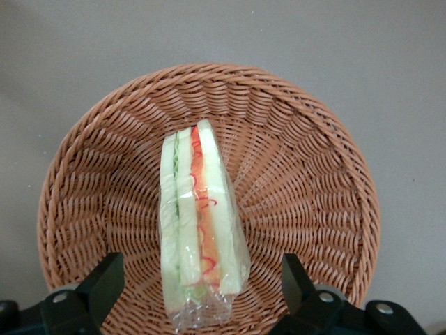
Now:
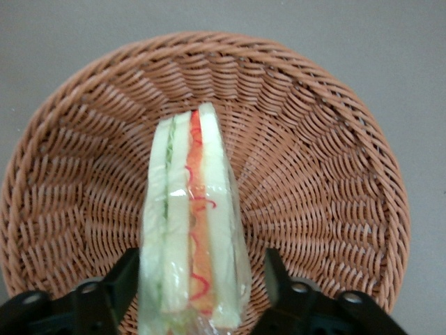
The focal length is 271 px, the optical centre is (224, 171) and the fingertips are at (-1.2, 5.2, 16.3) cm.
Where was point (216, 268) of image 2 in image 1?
[220, 249]
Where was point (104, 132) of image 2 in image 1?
[119, 149]
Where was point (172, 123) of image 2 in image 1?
[176, 138]
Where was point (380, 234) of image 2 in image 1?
[356, 219]
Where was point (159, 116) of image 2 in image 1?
[164, 132]
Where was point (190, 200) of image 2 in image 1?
[196, 200]
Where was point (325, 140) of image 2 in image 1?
[305, 143]
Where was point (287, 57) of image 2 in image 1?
[267, 79]
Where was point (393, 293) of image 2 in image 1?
[370, 266]
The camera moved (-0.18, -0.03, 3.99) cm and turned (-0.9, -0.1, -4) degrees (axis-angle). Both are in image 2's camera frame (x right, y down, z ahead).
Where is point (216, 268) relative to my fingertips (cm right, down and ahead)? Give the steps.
Same point in image 1: (220, 249)
Lens distortion: small
With the camera's turn undone = (220, 249) rotated by (0.9, 0.1, 4) degrees = (215, 244)
Parallax in y = 244 − 268 = -24 px
Pixels from centre = 244 − 171 = 73 px
Depth = (focal length × move down − pixels from centre × move ahead) / parallax = (271 × (-0.03) − 73 × 3.99) / (-24) = (-8.13 − 291.27) / (-24) = -299.4 / (-24) = 12.5 cm
Right of the camera = (x − centre x) × depth / focal length = (216 − 224) × 12.5 / 271 = -0.4 cm
Down from the camera = (y − centre y) × depth / focal length = (268 − 171) × 12.5 / 271 = 4.5 cm
Offset = (right, down, depth) − fingertips = (-0.4, 4.5, 12.5) − (-1.2, 5.2, 16.3) = (0.8, -0.7, -3.8) cm
Is that point where the fingertips would close? maybe
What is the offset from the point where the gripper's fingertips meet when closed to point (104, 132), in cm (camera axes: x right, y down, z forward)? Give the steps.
Same point in image 1: (119, 149)
Lens distortion: small
With the camera's turn undone = (119, 149) rotated by (0.9, 0.1, 4) degrees = (121, 137)
Parallax in x = 121 − 104 = 17 px
Pixels from centre = 121 − 224 = -103 px
Depth = (focal length × move right − pixels from centre × move ahead) / parallax = (271 × (-0.18) − (-103) × 3.99) / 17 = (-48.78 − (-410.97)) / 17 = 362.19 / 17 = 21.3 cm
Right of the camera = (x − centre x) × depth / focal length = (104 − 224) × 21.3 / 271 = -9.4 cm
Down from the camera = (y − centre y) × depth / focal length = (132 − 171) × 21.3 / 271 = -3.1 cm
Offset = (right, down, depth) − fingertips = (-9.4, -3.1, 21.3) − (-1.2, 5.2, 16.3) = (-8.2, -8.3, 5.0) cm
Is that point where the fingertips would close? no
